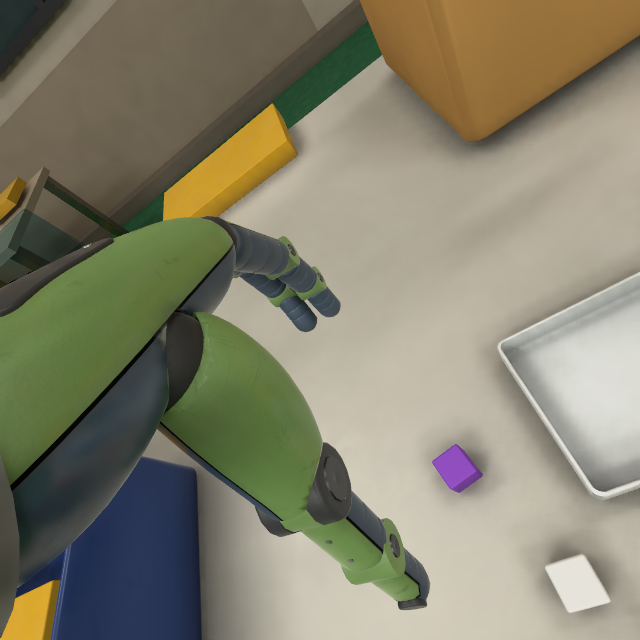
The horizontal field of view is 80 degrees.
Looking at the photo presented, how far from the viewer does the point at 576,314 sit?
1.129 ft

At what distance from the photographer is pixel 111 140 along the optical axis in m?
3.011

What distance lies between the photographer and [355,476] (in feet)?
1.309

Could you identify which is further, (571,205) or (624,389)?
(571,205)

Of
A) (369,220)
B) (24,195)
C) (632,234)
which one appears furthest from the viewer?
(24,195)

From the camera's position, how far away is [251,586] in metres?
0.404

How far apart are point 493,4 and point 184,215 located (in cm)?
64.4

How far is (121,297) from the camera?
0.231ft

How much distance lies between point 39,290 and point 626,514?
37.7 centimetres

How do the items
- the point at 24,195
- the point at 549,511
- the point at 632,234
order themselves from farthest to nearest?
1. the point at 24,195
2. the point at 632,234
3. the point at 549,511

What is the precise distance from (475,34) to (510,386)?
36.0 cm

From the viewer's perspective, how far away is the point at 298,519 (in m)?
0.101

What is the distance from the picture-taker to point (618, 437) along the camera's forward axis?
0.979 ft

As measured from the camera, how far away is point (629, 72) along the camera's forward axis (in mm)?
446

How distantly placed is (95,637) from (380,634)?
0.243 metres

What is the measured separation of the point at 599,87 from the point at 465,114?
0.163 metres

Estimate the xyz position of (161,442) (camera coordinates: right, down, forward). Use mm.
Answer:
(-244, 188, 584)

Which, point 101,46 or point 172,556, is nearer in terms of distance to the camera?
point 172,556

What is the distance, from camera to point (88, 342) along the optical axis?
0.060m

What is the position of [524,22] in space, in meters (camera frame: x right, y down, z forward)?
(0.212, -0.309, 0.395)

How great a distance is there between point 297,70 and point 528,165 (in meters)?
2.895

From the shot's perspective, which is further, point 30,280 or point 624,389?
point 624,389

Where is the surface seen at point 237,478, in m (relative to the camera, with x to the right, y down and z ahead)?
(-0.019, 0.037, 0.088)
